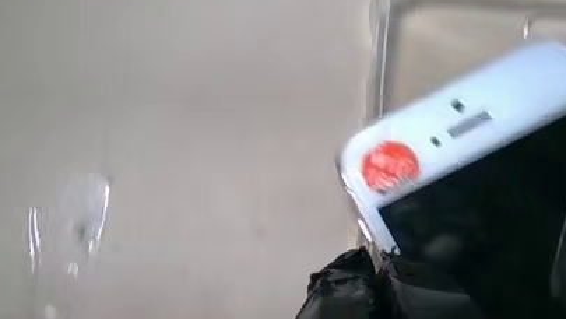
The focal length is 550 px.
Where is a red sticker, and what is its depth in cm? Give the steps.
Location: (386, 164)
Edges: (364, 176), (414, 153)
Span in the image = √((414 - 364)² + (176 - 153)²) = 55 px
True span ≈ 1.1 cm
Depth = focal length · true span / span in the image = 550 · 1.1 / 55 = 11.0 cm
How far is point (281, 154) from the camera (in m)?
0.12
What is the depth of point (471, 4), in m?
0.13
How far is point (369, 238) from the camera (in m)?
0.11
